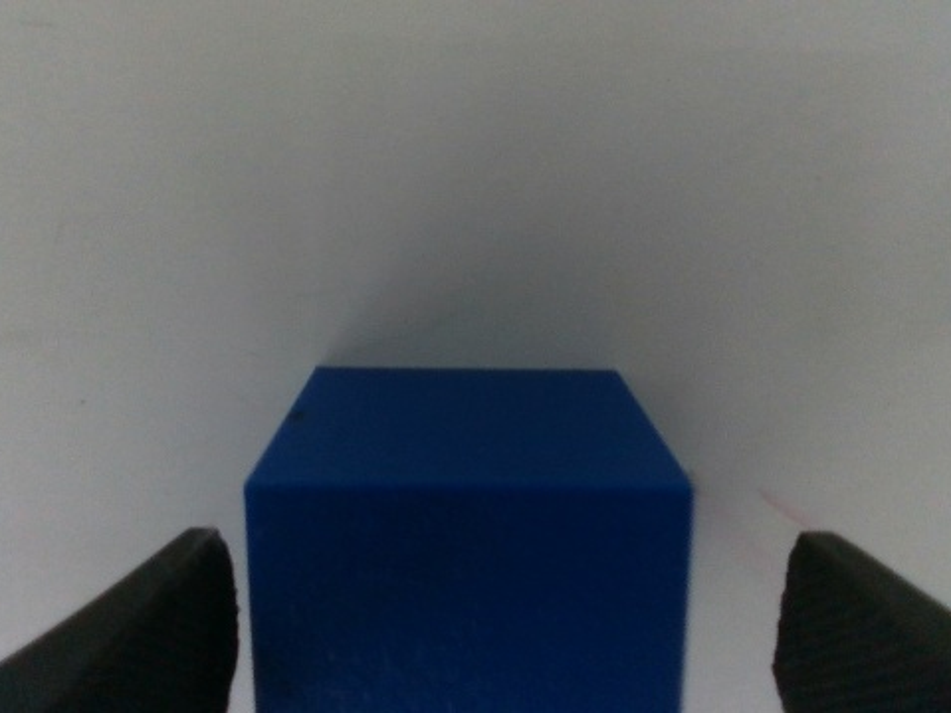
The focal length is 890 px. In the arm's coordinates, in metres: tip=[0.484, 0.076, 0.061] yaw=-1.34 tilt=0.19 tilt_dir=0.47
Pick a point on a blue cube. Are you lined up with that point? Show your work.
Blue cube: at (466, 533)
Spot straight below the gripper: (512, 593)
Offset right in the image ≈ -0.006 m
Offset up in the image ≈ 0.012 m
Image right, in the arm's axes = (cos(yaw), sin(yaw)) = (cos(-1.34), sin(-1.34)) = (0.229, -0.973)
Image up, in the arm's axes = (-sin(yaw), cos(yaw)) = (0.973, 0.229)
Move = offset right × image right + offset up × image up = -0.006 × (0.229, -0.973) + 0.012 × (0.973, 0.229) = (0.010, 0.009) m
Goal = tip + move = (0.484, 0.076) + (0.010, 0.009) = (0.494, 0.085) m
Distance to move = √(0.010² + 0.009²) = 0.013 m
Lined up (within 0.02 m)? 0.013 < 0.02, so yes
